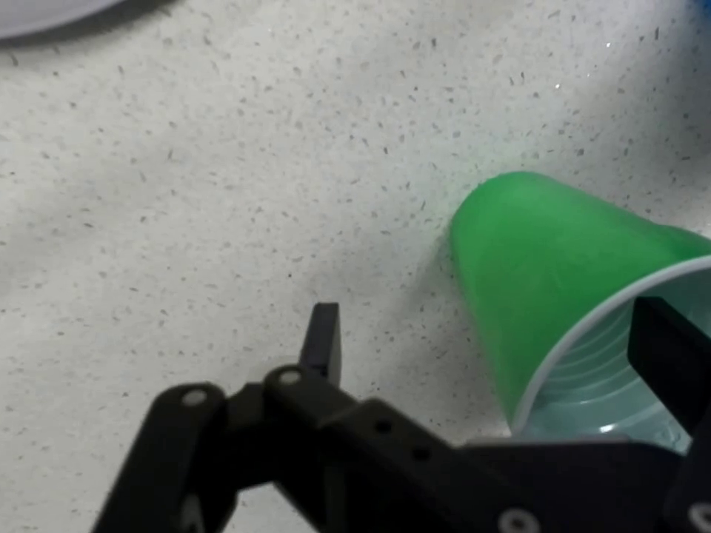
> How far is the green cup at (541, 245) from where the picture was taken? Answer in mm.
approximately 161 mm
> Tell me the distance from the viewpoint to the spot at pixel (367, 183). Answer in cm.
approximately 22.3 cm
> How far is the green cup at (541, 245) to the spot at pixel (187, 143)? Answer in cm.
approximately 13.4 cm
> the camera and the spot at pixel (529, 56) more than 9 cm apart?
yes
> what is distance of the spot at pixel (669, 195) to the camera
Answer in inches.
approximately 9.6 in
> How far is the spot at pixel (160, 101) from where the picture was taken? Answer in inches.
approximately 7.8 in
